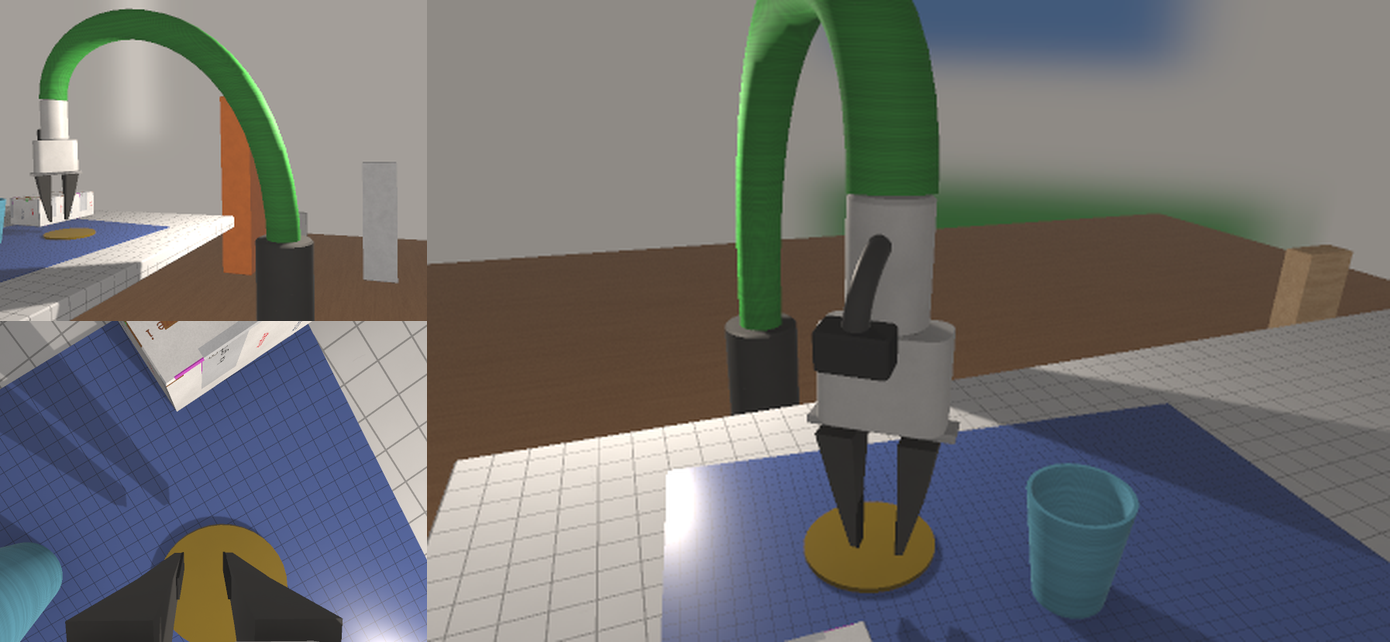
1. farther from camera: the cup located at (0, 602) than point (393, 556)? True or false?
false
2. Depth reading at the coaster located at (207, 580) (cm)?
18.7
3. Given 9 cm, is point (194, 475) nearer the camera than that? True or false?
false
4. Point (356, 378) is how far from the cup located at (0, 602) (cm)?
25.4
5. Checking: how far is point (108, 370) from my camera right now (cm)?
17.7
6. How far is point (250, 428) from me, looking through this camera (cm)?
18.5
